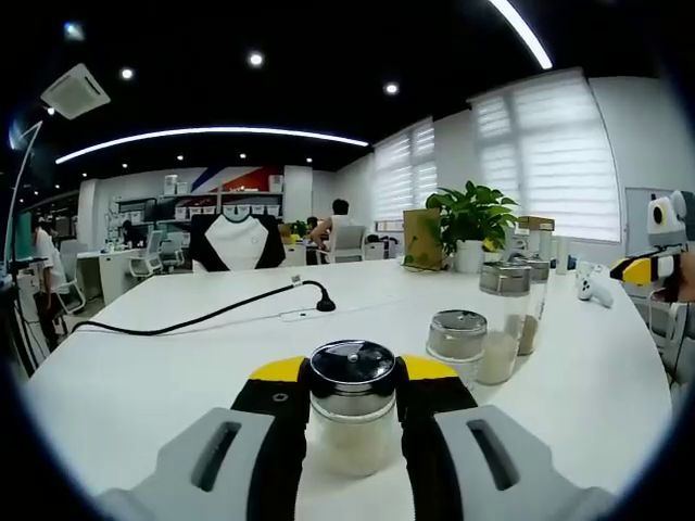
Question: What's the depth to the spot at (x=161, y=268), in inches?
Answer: 88.8 in

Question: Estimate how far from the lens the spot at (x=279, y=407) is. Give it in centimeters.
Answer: 6.5 cm

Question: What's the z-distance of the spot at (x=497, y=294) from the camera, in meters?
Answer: 0.173 m

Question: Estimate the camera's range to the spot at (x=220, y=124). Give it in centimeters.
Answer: 295.3 cm

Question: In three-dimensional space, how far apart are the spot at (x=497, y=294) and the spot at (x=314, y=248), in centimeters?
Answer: 281.4 cm

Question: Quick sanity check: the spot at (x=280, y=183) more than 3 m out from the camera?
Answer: Yes

